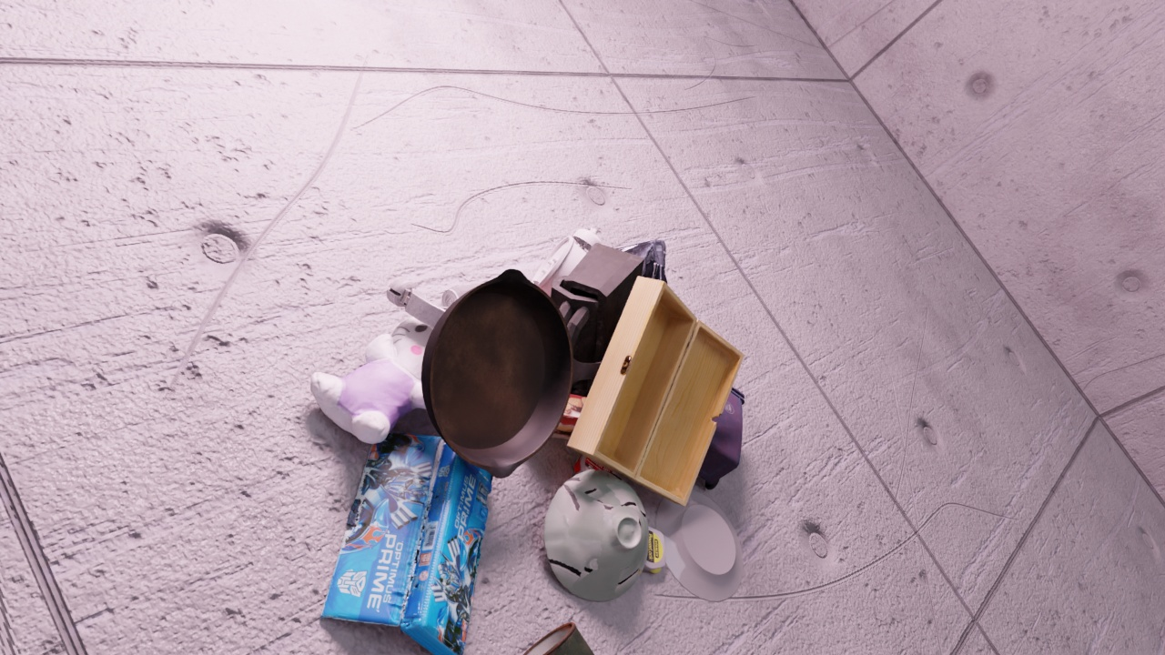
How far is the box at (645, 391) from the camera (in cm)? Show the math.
Edges: (668, 285), (594, 462)
True size ~ 26.8 cm
Size in the image = sqrt((668 - 594)**2 + (462 - 285)**2) = 192 px
Focal length ~ 840 px
Distance = focal length * true size / size in the image = 840 * 26.8 / 192 = 117.2 cm
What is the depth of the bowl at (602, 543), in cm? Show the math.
Edges: (596, 470), (596, 601)
True size ~ 17.1 cm
Size in the image = 601 - 470 = 131 px
Distance = focal length * true size / size in the image = 840 * 17.1 / 131 = 109.6 cm
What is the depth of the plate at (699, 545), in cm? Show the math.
Edges: (693, 491), (724, 600)
True size ~ 16.9 cm
Size in the image = sqrt((724 - 693)**2 + (600 - 491)**2) = 113 px
Distance = focal length * true size / size in the image = 840 * 16.9 / 113 = 125.6 cm
